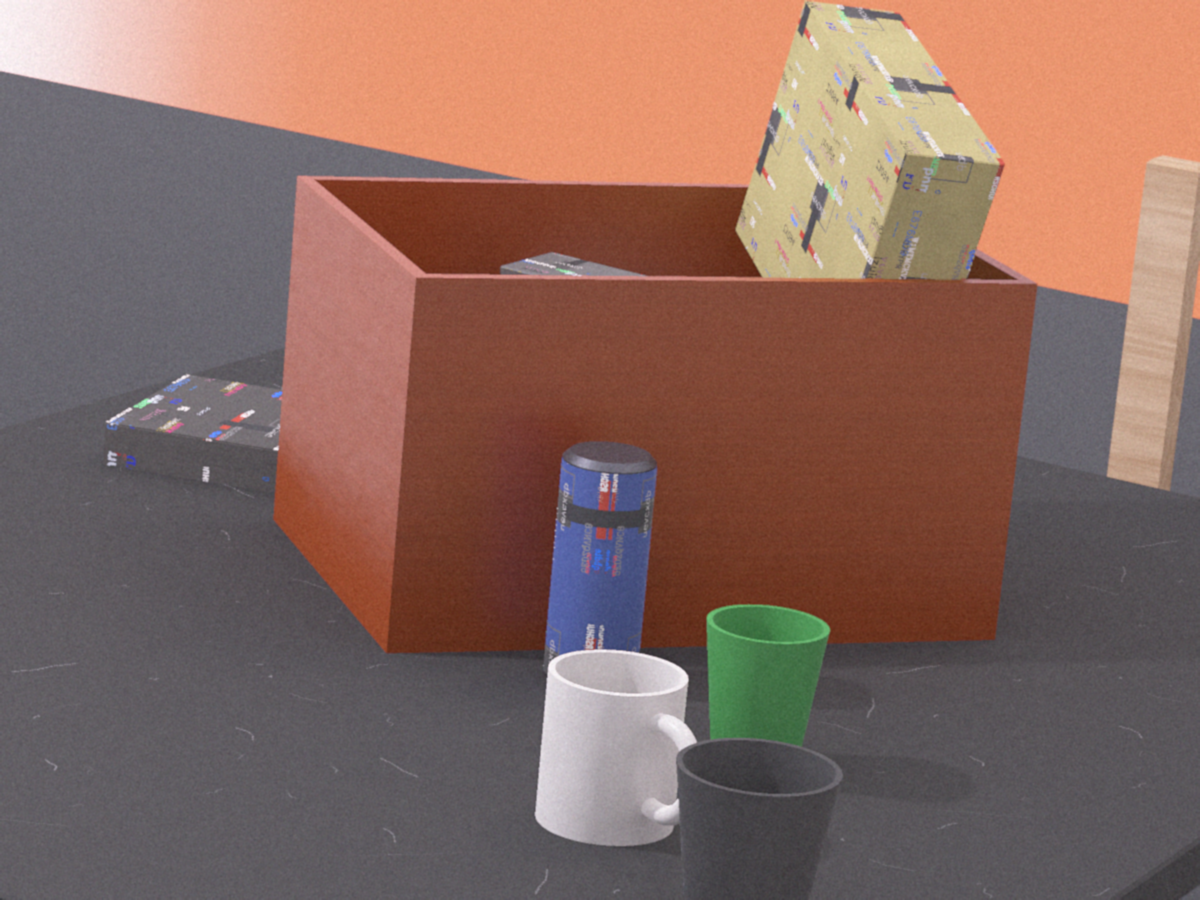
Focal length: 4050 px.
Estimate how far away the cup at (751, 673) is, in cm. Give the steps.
Actual span ≈ 5.8 cm
Edges: (708, 670), (817, 678)
Span in the image = √((817 - 708)² + (678 - 670)²) = 109 px
Distance from the camera = focal length × actual span / span in the image = 4050 × 5.8 / 109 = 215.5 cm
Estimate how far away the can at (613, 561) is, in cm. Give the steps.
Actual span ≈ 5.3 cm
Edges: (553, 556), (647, 565)
Span in the image = √((647 - 553)² + (565 - 556)²) = 94 px
Distance from the camera = focal length × actual span / span in the image = 4050 × 5.3 / 94 = 228.4 cm
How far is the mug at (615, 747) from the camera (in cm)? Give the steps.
Actual span ≈ 6.9 cm
Edges: (542, 741), (677, 753)
Span in the image = √((677 - 542)² + (753 - 741)²) = 136 px
Distance from the camera = focal length × actual span / span in the image = 4050 × 6.9 / 136 = 205.5 cm
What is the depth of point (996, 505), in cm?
240.3
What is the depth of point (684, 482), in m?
2.333
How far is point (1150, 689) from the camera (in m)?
2.363
